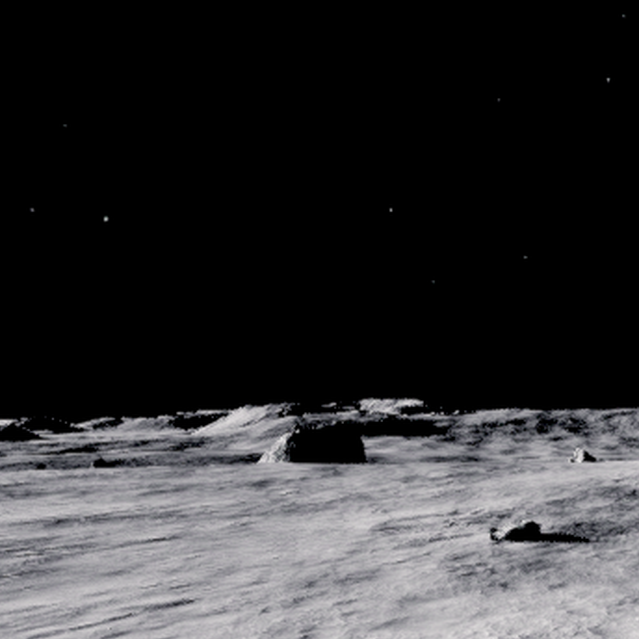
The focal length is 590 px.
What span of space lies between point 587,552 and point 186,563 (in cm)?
1073

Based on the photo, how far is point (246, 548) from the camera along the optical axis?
18430mm

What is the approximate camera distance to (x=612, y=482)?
110 feet

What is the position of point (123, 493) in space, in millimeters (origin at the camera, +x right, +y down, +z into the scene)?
(-13681, 12740, 42808)

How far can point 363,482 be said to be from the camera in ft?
144

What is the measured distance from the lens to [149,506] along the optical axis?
110 ft

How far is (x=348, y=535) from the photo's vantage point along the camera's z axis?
66.1 feet

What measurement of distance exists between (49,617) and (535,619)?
8824 millimetres

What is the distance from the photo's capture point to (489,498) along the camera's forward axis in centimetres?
2979

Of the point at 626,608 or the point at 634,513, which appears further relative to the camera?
the point at 634,513

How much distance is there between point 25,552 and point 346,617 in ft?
47.1

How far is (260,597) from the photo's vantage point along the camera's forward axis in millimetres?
11800

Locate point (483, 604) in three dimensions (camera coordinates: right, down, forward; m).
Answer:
(2.89, 5.04, 9.83)

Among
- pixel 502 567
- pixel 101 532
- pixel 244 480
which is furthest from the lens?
pixel 244 480

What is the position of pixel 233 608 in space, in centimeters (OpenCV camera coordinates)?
(-157, 552, 1100)

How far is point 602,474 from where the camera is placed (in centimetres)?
3766

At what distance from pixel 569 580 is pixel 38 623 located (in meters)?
10.1

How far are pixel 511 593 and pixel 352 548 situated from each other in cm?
761

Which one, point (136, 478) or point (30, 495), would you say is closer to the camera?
point (30, 495)

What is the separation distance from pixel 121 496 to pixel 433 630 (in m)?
35.9

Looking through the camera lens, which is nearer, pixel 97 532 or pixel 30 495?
pixel 97 532

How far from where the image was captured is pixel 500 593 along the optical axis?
10589 millimetres

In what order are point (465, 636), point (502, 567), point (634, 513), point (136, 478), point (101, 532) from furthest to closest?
point (136, 478), point (101, 532), point (634, 513), point (502, 567), point (465, 636)
